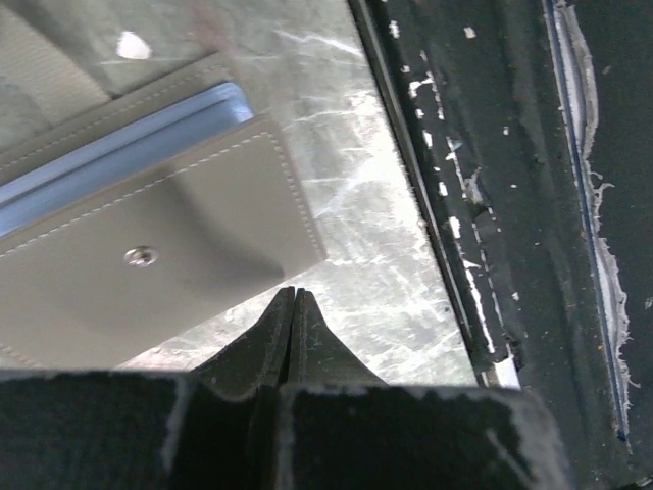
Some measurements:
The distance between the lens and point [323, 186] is 172 mm.
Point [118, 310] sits 136 mm from the camera.
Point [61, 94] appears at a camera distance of 142 mm.
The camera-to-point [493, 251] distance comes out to 199 mm.
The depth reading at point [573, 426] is 249 mm.
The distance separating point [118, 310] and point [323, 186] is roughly 86 mm.
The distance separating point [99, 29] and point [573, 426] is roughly 294 mm.
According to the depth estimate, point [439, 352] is 212 mm from the camera.
